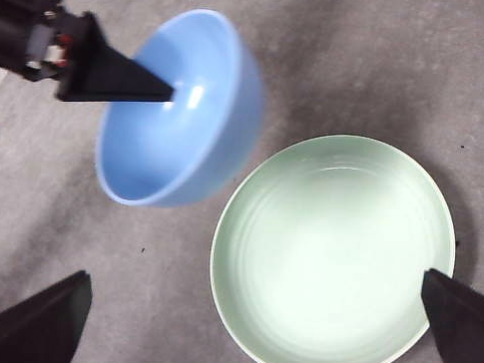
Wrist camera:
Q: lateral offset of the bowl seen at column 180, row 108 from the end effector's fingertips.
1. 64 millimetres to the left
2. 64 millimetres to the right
1

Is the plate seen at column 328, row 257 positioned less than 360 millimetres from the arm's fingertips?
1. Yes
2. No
1

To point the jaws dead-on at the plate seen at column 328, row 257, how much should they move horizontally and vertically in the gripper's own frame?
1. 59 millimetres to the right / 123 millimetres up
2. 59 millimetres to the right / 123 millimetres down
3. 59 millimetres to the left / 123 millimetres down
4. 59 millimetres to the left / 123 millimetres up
2

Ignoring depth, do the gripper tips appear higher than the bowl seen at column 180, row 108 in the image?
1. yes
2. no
2

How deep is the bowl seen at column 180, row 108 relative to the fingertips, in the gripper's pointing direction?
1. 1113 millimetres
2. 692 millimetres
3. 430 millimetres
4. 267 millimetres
4

